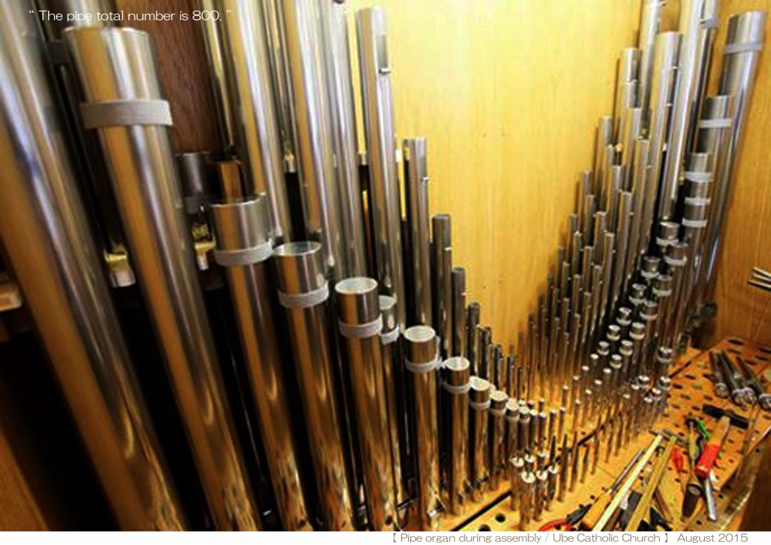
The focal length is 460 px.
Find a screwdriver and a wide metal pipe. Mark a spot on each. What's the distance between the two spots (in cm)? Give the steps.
Screwdriver: pixel (607, 496), depth ≈ 102.8 cm
Wide metal pipe: pixel (163, 254), depth ≈ 54.9 cm
Gap across the image ≈ 91.9 cm
Depth gap = 102.8 - 54.9 = 47.9 cm
Total distance = √(gap across the image² + depth gap²) = √(91.9² + 47.9²) = 103.6 cm
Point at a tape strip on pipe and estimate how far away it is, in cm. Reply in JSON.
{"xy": [125, 113], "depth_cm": 48.8}
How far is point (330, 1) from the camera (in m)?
0.627
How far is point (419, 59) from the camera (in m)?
0.881
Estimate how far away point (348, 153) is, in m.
0.687
